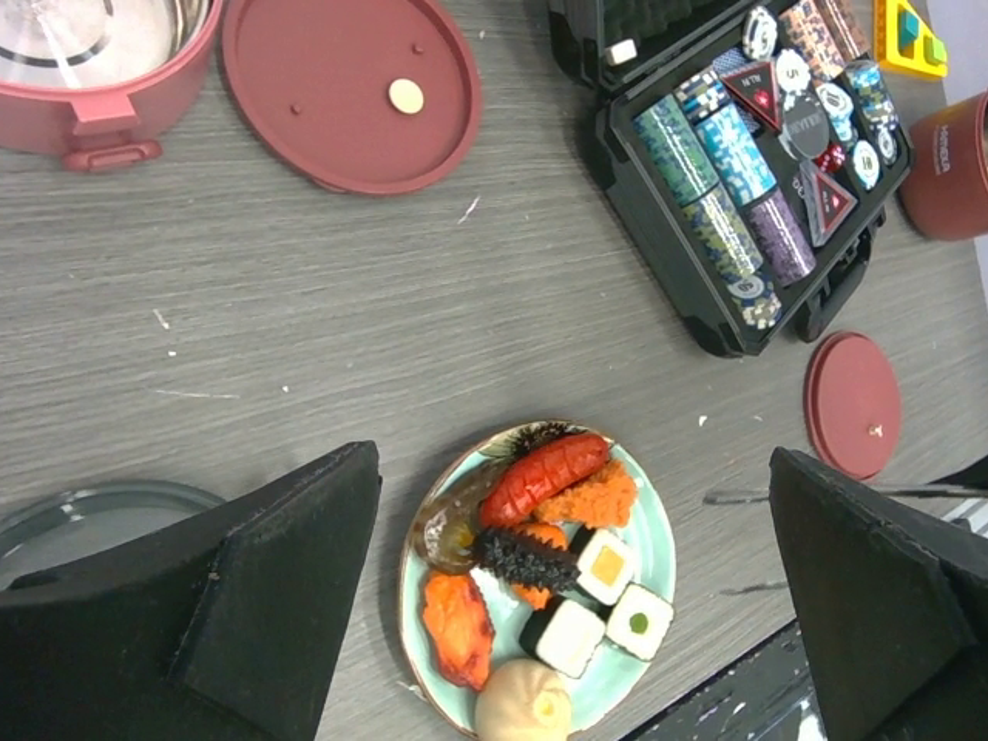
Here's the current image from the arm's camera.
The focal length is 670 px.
Give the sideways direction in the photo in which the red inner lid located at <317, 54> must be moved to align with the gripper. Right
From the camera's view, is the food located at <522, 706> to the left of my hand? Return a boolean. True
The pale green plate located at <609, 680> needs to end up where the red inner lid located at <317, 54> is; how far left/right, up/down and forward/back should it go by the camera's axes? I need it in meters. No need to be exact. 0.17 metres left / 0.38 metres up / 0.06 metres back
In the photo, is the sushi roll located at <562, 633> right or left of the red inner lid? Right
